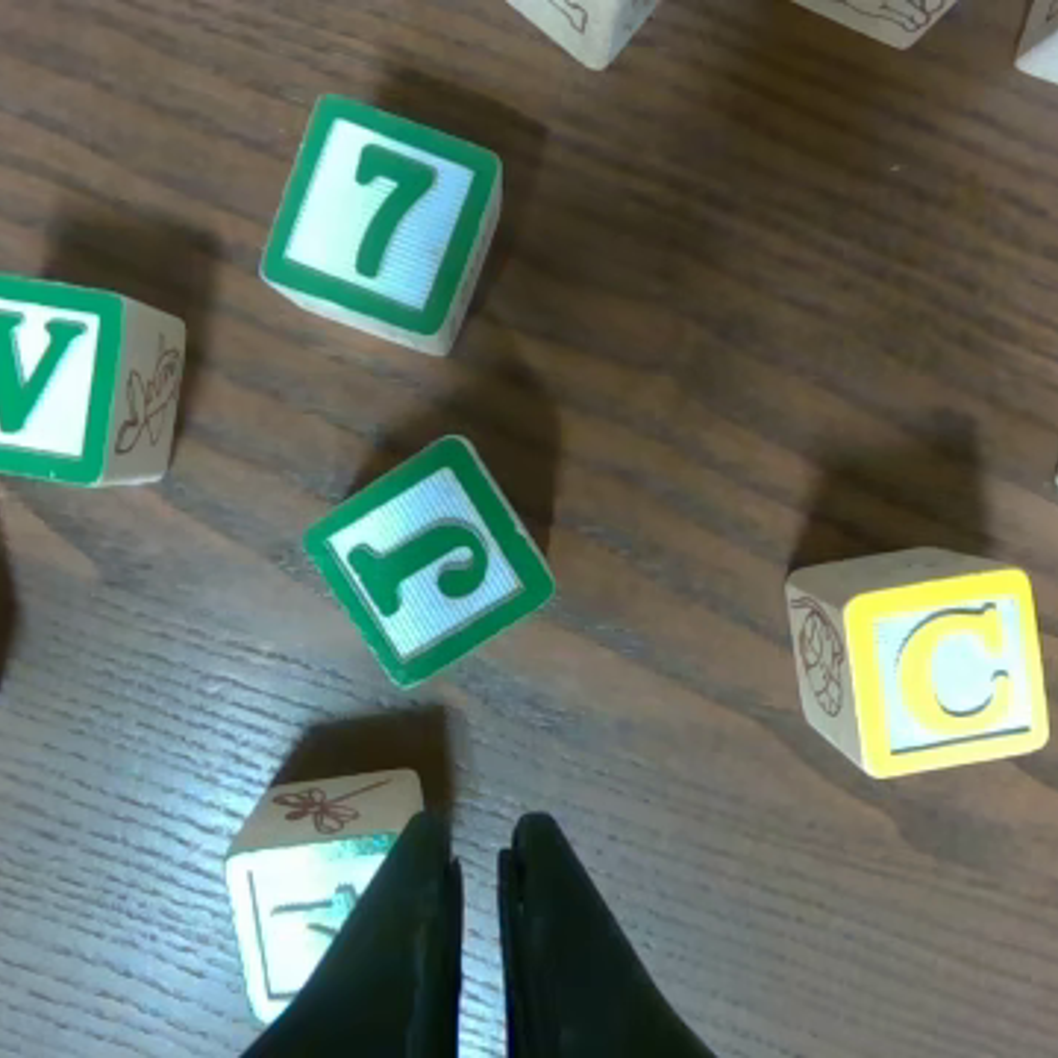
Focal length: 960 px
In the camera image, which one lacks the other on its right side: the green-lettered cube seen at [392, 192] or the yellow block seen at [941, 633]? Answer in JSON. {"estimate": "the yellow block"}
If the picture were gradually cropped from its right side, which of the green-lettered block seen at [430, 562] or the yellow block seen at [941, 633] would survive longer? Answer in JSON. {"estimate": "the green-lettered block"}
